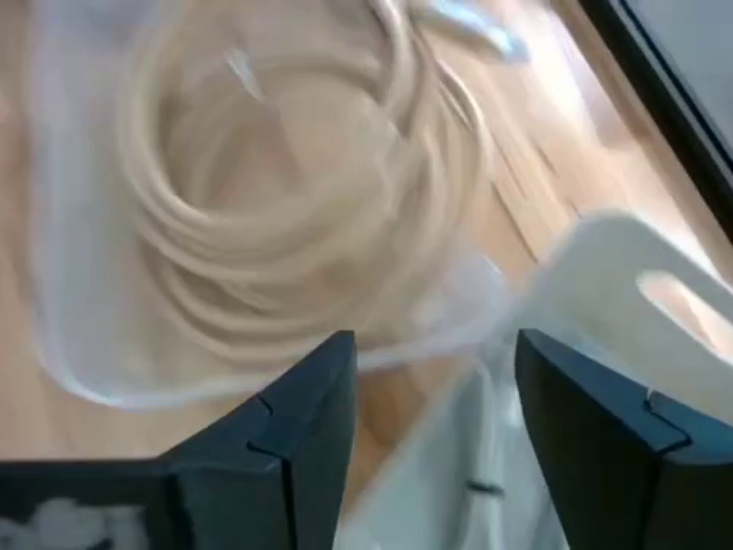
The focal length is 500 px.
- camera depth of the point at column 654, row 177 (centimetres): 29.3
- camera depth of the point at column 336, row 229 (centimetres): 18.1
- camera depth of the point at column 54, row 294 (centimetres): 22.3
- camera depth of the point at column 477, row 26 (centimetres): 17.4
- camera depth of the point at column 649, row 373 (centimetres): 23.2
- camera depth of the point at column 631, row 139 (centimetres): 30.0
